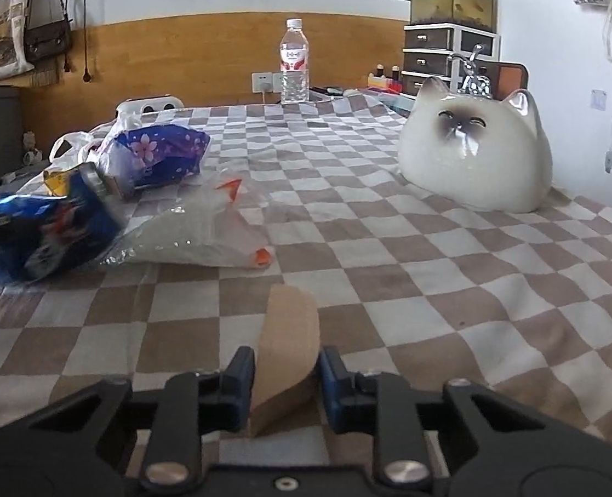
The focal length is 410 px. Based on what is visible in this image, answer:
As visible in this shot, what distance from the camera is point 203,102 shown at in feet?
5.162

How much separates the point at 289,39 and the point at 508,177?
2.129 ft

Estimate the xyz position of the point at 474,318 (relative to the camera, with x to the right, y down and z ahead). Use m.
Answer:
(0.091, 0.037, 0.204)

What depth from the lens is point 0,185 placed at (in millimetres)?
1185

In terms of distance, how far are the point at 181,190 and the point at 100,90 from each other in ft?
4.570

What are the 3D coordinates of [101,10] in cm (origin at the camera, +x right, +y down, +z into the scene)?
(-81.8, -97.2, 129.5)

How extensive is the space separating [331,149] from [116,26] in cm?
135.2

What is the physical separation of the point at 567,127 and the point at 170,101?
123.6 centimetres

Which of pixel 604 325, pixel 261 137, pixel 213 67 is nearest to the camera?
pixel 604 325

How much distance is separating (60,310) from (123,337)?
53 mm

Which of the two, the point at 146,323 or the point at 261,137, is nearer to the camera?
the point at 146,323

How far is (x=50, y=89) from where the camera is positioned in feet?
4.471

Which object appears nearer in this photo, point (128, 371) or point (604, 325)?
point (128, 371)

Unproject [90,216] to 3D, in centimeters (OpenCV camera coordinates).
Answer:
(-12.9, -2.0, 22.1)

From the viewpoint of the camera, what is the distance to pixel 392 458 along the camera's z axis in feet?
0.199

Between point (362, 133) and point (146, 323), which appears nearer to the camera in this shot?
point (146, 323)

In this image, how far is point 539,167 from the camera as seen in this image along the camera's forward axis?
0.343 metres

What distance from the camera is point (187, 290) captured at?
0.226 meters

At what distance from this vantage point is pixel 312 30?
5.097 ft

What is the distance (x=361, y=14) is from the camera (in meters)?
1.581

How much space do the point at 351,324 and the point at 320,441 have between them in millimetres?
86

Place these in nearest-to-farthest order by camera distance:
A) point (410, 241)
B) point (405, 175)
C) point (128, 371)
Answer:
1. point (128, 371)
2. point (410, 241)
3. point (405, 175)

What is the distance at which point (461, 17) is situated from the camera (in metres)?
1.132
